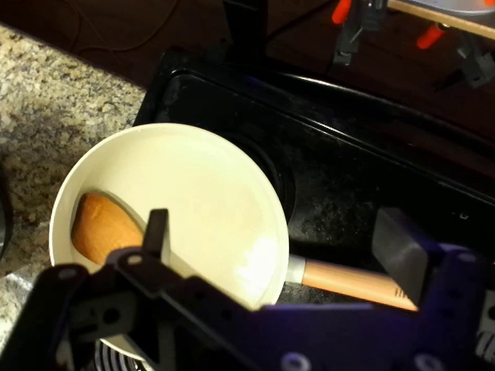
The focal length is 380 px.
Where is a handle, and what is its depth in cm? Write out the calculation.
Position in the image: (359, 283)
Edge pixels: (357, 297), (364, 270)
Size in the image = sqrt((364 - 357)^2 + (297 - 270)^2) = 28 px
Physical size ≈ 3.1 cm
Depth = focal length * physical size / size in the image = 380 * 3.1 / 28 = 42.1 cm
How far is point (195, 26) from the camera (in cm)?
140.7
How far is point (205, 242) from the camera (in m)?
0.484
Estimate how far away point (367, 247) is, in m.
0.477
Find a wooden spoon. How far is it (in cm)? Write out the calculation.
Position in the image: (105, 230)
Edge pixels: (79, 252), (123, 209)
Size in the image = sqrt((123 - 79)^2 + (252 - 209)^2) = 62 px
Physical size ≈ 8.4 cm
Depth = focal length * physical size / size in the image = 380 * 8.4 / 62 = 51.5 cm
